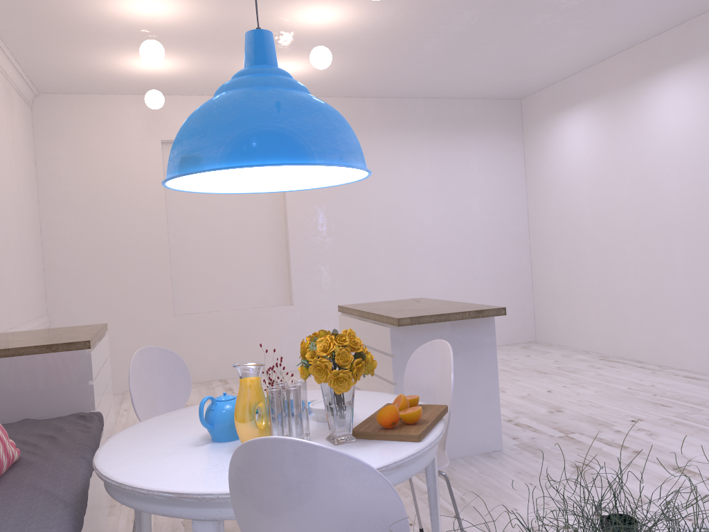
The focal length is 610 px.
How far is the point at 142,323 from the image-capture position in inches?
241

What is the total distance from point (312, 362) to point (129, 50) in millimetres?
4012

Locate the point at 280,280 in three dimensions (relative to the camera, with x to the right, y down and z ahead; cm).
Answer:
(-80, 15, 667)

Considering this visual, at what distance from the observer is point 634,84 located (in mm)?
5660

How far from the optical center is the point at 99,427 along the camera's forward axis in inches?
115

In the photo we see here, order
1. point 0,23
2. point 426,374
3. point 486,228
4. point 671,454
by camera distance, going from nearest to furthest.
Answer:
point 426,374 < point 671,454 < point 0,23 < point 486,228

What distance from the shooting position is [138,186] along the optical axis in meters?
6.11

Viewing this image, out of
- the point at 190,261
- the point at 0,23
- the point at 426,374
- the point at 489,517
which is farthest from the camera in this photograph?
the point at 190,261

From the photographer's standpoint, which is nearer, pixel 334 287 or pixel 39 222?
pixel 39 222

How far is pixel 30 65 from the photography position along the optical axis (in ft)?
16.6

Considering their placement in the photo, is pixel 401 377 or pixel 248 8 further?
pixel 248 8

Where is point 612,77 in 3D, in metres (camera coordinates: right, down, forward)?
(2.49, -1.81, 5.92)

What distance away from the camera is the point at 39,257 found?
568cm

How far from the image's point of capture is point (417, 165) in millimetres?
7003

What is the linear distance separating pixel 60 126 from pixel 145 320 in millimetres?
2033

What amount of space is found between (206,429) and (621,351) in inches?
200

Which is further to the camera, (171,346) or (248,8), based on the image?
(171,346)

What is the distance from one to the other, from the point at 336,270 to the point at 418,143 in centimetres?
175

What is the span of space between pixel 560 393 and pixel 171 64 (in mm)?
4219

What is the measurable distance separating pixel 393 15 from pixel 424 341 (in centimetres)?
251

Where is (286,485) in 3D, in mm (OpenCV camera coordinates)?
(-134, 438, 1222)

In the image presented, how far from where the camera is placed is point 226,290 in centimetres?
650

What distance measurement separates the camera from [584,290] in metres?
6.53
